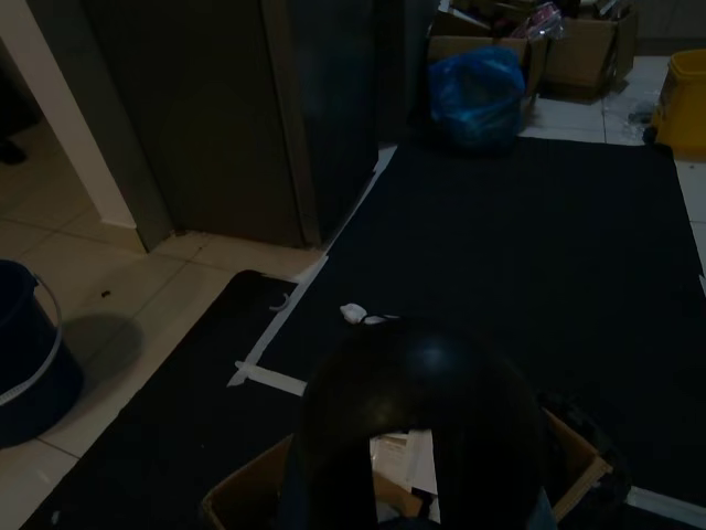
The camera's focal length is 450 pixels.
Check if the spot at pixel column 667, row 152 is closer to camera than the spot at pixel column 67, row 124. (yes/no) No
In this picture, how far from the camera is the spot at pixel column 117, row 54 in centimeters? Roughly is fine. 98 cm
What's the camera depth reading for the spot at pixel column 359, row 390 in centimeters? Roughly is fine. 11 cm
Camera distance of the spot at pixel column 134, row 125 in centimeters? Roughly is fine. 110 cm
Say the depth of the spot at pixel column 332, row 388. Measure in centimeters. Roughly is fine. 11 cm
